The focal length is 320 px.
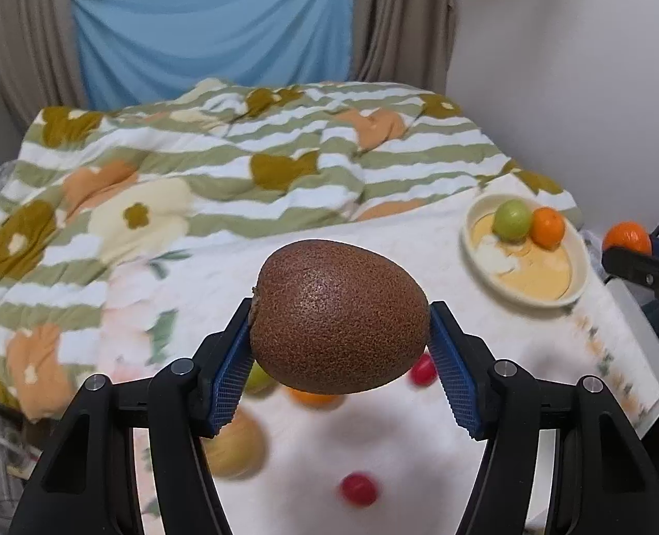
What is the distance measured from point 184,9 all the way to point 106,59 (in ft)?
1.429

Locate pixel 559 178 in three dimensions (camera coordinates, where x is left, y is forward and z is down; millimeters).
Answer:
(-748, 807, -264)

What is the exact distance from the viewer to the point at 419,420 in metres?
0.264

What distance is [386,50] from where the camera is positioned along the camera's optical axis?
1165 millimetres

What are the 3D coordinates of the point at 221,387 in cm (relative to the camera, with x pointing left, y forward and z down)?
(2.8, 7.6, 3.2)

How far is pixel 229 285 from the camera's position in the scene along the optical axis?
35.4 centimetres

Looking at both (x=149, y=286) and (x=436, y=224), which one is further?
(x=436, y=224)

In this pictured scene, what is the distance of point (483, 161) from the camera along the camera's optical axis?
82.4cm

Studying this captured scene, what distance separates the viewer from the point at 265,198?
0.717 metres

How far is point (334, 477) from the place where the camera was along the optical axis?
233mm

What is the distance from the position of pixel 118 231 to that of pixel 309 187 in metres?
0.455

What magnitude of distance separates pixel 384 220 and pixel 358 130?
53.3 cm

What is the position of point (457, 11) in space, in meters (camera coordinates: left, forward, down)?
(-0.544, 0.951, -1.080)

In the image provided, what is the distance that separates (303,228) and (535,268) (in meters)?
0.407

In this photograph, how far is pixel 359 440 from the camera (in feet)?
0.834

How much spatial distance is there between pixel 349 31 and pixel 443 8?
47.1 centimetres

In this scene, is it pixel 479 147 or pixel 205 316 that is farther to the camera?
pixel 479 147

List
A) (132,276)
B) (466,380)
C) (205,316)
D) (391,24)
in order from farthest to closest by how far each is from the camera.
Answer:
(391,24)
(132,276)
(205,316)
(466,380)

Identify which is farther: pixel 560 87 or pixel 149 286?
pixel 560 87

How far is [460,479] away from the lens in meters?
0.223

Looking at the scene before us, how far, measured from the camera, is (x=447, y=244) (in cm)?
39.7

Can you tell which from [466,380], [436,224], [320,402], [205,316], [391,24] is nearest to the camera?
[466,380]

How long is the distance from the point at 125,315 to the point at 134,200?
1.477 feet
